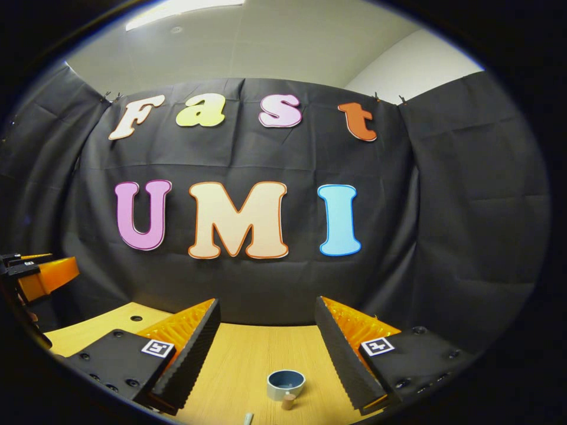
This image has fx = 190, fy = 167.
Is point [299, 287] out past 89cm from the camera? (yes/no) no
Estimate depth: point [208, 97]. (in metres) Somewhere near 0.685m.
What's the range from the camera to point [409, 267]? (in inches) It's roughly 28.2in from the lens.
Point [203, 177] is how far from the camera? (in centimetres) It's roughly 66.2cm from the lens.
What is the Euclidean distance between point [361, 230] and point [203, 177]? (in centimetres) That's roughly 66.1cm.
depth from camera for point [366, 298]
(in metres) Approximately 0.695m.
